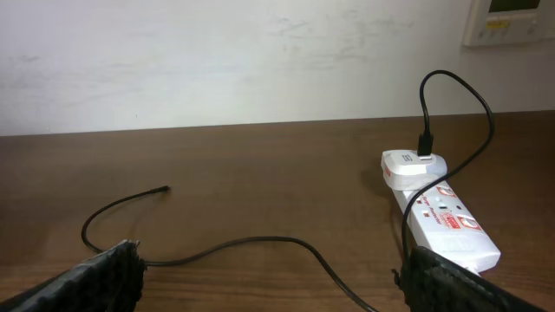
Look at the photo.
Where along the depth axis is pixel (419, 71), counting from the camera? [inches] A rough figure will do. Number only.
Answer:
22
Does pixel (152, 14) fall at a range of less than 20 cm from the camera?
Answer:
no
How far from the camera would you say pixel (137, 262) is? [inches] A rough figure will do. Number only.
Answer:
4
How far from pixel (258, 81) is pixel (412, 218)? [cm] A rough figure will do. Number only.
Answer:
40
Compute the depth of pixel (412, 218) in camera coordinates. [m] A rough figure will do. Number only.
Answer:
0.31
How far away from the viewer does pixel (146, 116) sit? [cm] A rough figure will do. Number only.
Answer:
63
